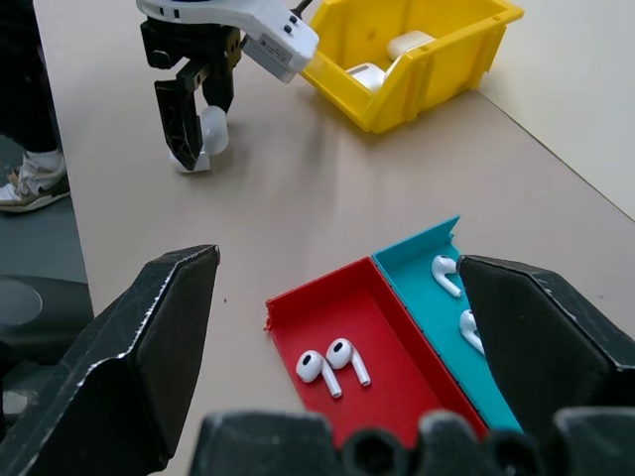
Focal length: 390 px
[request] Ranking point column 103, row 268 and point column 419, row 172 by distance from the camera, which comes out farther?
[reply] Point column 419, row 172.
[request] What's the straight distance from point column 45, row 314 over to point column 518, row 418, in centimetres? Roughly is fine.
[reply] Roughly 47 centimetres.
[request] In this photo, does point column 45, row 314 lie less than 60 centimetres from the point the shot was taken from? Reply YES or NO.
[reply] YES.
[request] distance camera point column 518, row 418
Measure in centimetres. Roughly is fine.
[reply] Roughly 8 centimetres.
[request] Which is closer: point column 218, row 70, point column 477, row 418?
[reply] Point column 477, row 418.
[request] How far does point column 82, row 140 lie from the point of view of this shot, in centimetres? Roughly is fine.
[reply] Roughly 35 centimetres.
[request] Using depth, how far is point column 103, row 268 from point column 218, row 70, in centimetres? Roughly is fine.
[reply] Roughly 16 centimetres.
